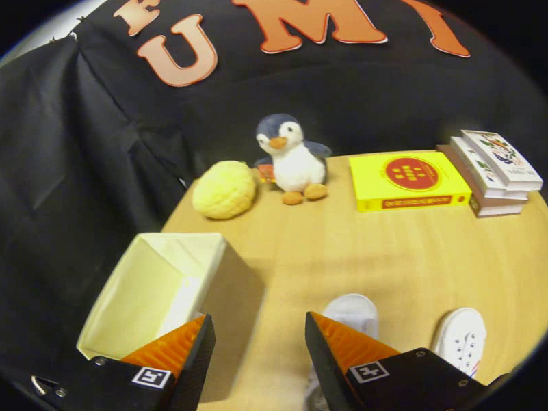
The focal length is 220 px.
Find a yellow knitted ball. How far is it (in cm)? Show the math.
Location: (224, 190)
Endpoints: (193, 190), (255, 190)
Apparent span = 255 − 193 = 62 px
Actual span ≈ 14.7 cm
Distance from the camera = focal length × actual span / apparent span = 220 × 14.7 / 62 = 52.2 cm
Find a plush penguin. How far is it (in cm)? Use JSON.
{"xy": [297, 154], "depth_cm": 44.7}
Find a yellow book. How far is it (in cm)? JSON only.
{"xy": [403, 180], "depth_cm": 38.2}
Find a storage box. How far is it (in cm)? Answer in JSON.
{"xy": [182, 277], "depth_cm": 41.6}
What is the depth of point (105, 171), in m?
0.81
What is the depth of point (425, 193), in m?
0.34
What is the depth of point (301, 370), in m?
0.25
